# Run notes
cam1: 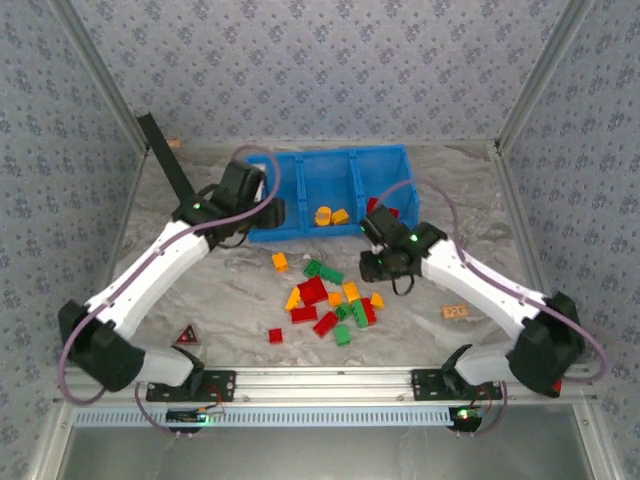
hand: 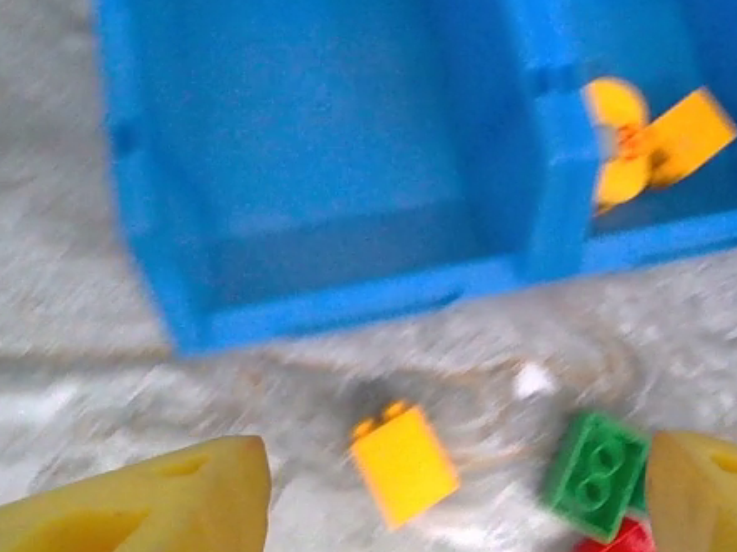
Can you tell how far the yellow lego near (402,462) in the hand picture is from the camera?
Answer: 27.3 cm
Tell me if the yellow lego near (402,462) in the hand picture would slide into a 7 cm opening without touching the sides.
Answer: Yes
